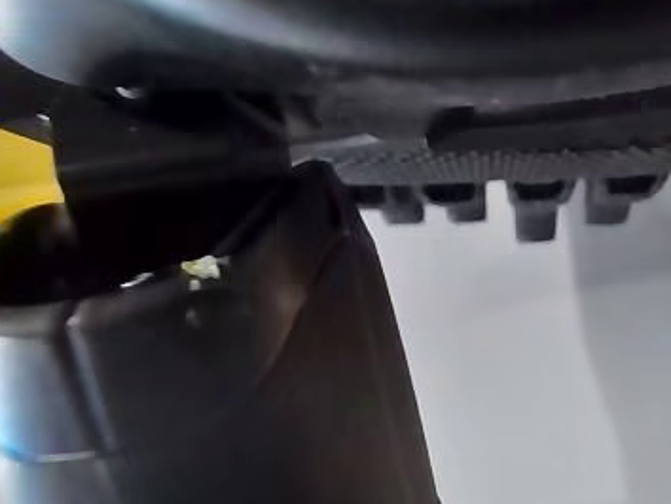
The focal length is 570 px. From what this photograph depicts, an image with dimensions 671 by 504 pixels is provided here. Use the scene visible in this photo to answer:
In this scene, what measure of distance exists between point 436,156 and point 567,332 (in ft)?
1.952

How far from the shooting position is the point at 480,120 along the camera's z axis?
7.0 cm

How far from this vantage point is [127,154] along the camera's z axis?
7.2 centimetres

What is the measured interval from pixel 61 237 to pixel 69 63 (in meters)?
0.019

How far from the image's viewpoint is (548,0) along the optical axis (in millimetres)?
51

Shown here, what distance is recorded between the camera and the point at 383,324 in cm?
7.9

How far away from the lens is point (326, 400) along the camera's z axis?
6.6 cm

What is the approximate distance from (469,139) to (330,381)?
0.119 feet

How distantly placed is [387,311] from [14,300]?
0.141 ft

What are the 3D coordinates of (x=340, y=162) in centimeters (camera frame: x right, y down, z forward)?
(0.1, -1.4, 9.2)

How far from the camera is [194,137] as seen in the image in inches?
2.80

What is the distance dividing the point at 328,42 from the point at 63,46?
0.097ft

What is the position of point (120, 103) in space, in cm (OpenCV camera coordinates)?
(-2.4, -1.7, 7.2)

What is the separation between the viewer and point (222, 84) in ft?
0.211

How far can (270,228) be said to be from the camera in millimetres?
65

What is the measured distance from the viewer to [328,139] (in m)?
0.081

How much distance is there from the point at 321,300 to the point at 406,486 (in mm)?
29

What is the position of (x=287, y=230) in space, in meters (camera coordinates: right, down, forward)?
(-0.005, -0.002, 0.067)
